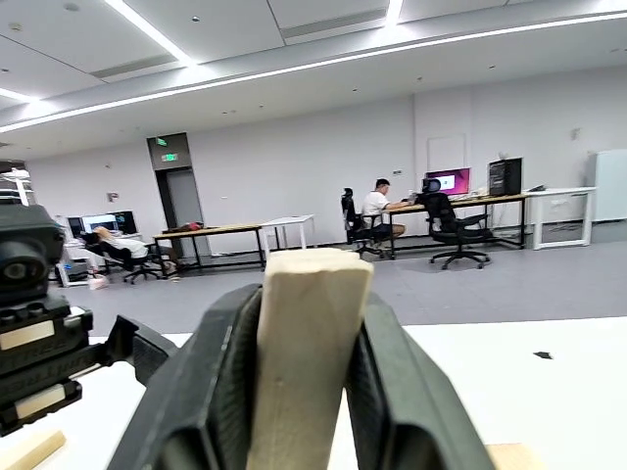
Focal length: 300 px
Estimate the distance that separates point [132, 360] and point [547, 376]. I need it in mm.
412 millimetres
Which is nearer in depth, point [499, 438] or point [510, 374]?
point [499, 438]
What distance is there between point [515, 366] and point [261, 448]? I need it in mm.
390 millimetres
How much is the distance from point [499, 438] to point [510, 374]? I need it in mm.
104 millimetres
